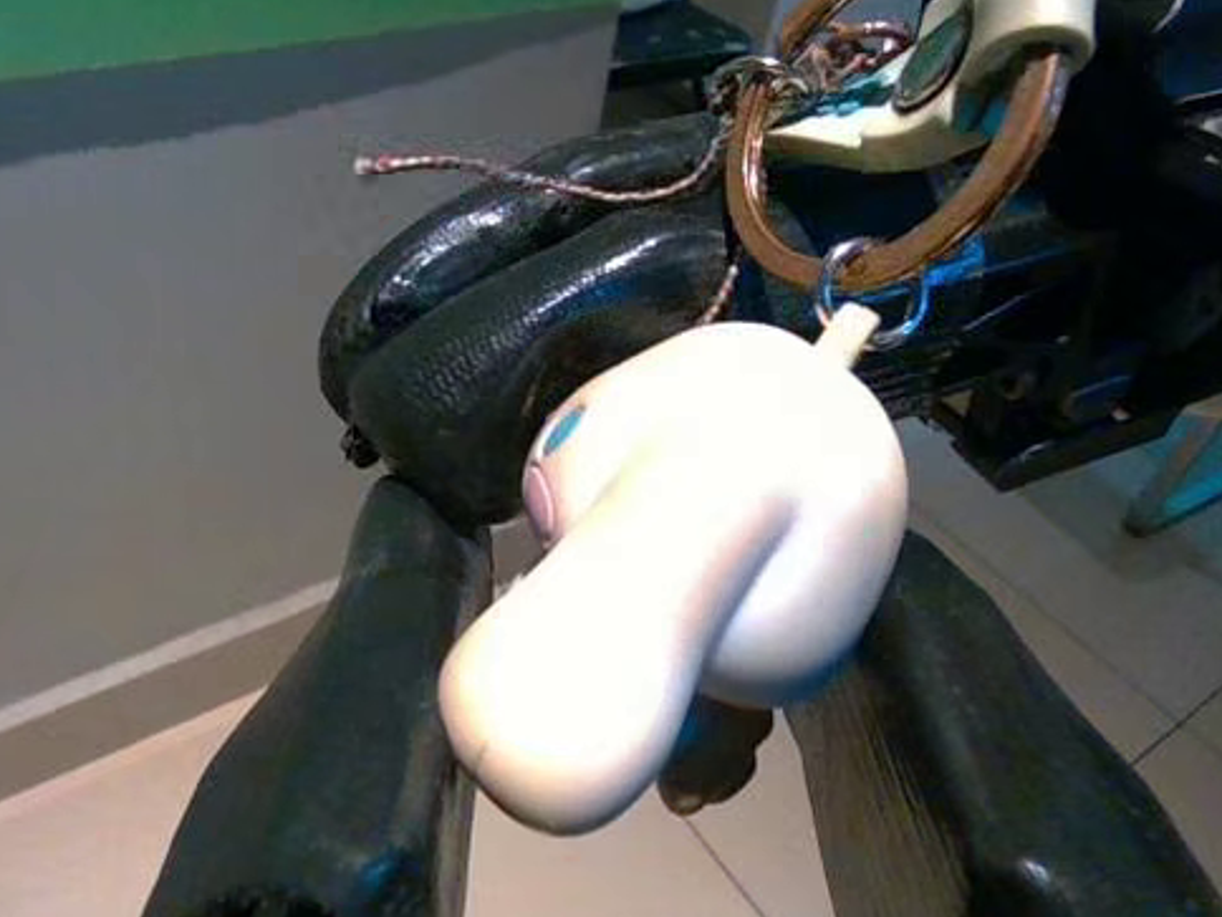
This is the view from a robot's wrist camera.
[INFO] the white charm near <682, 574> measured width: 3.7 centimeters
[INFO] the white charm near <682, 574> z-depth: 6.5 centimeters
